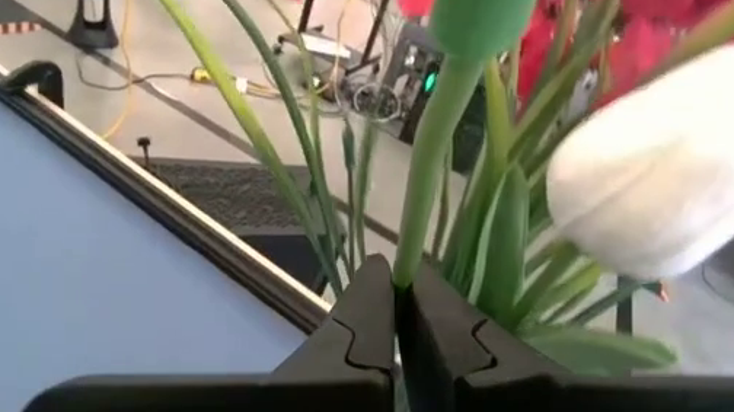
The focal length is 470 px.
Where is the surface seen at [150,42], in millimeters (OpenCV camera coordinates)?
(-1355, -1021, 2866)

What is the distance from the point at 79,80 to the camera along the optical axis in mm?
2276

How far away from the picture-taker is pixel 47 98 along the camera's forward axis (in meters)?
0.558

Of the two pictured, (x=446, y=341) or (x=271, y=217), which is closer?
(x=446, y=341)

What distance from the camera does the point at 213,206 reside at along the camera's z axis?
93.1cm

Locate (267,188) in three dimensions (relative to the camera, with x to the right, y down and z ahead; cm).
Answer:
(-22.3, -3.9, 104.1)

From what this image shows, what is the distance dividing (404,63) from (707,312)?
7.463 feet

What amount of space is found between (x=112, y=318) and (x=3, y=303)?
77mm

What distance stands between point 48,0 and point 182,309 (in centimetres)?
333.9

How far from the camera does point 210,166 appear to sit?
1026mm

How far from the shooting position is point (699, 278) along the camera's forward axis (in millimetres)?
2834

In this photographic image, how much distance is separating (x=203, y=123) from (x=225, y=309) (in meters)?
2.165

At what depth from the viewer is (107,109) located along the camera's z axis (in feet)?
7.134

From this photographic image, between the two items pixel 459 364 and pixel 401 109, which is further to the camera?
pixel 401 109

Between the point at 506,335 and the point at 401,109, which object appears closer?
the point at 506,335

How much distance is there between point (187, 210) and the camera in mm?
466

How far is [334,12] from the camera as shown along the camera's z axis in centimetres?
340.9
